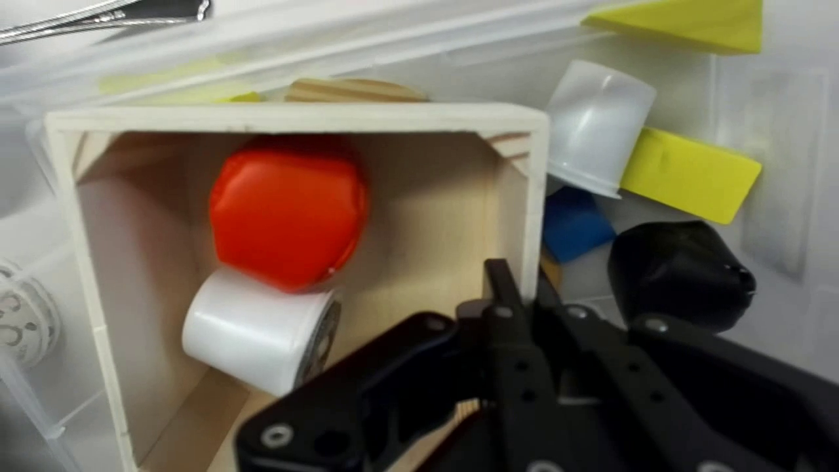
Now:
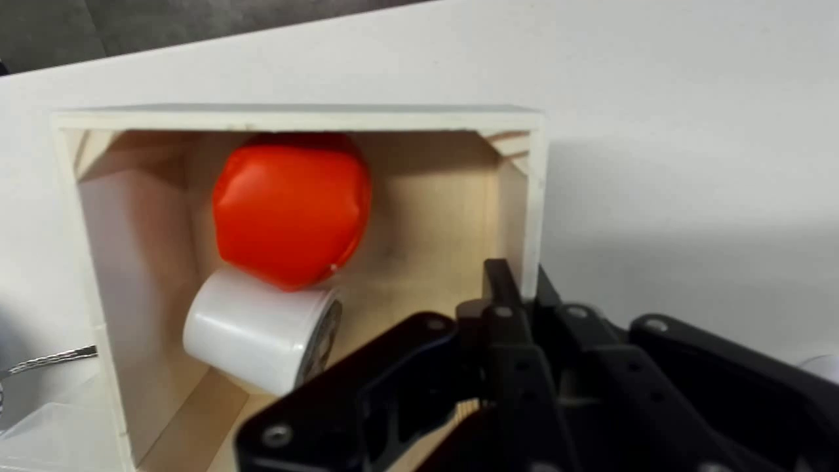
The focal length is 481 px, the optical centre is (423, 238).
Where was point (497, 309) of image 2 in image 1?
on the gripper
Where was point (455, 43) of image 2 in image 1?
out of view
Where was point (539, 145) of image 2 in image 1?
moved
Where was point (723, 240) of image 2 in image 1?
out of view
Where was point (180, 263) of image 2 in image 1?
moved
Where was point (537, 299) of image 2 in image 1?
on the gripper
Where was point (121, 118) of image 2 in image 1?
moved
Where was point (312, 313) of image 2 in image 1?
moved
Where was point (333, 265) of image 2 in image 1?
moved
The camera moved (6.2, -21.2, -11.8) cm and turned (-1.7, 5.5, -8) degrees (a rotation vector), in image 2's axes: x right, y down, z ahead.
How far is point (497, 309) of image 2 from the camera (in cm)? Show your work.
In image 1: it moves with the camera, so can't triangulate
Depth by eye: about 12.9 cm
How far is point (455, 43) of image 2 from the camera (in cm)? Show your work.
In image 1: out of view, so can't triangulate
Depth by eye: about 23.0 cm
